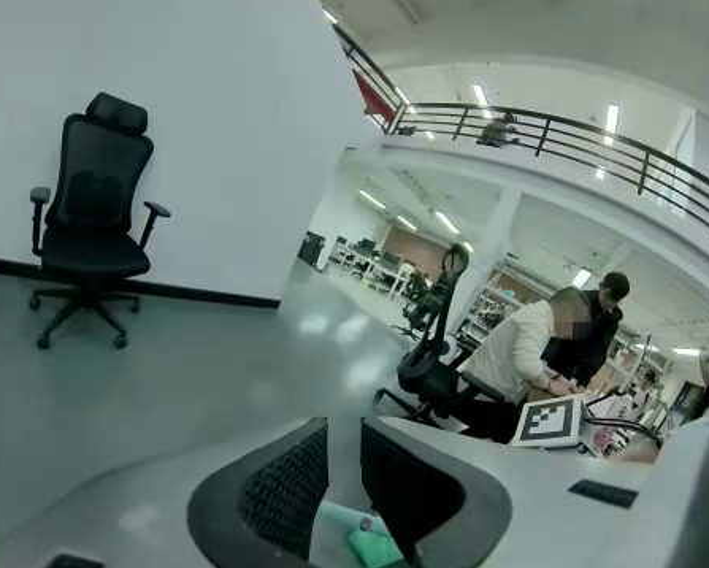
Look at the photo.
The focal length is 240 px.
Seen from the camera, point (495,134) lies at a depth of 2.914 m.
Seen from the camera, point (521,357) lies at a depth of 0.883 m.
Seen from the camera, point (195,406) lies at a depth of 0.865 m.
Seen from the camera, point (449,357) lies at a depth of 2.583 m.
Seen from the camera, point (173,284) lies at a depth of 1.533 m.
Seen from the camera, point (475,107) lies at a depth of 3.102 m.
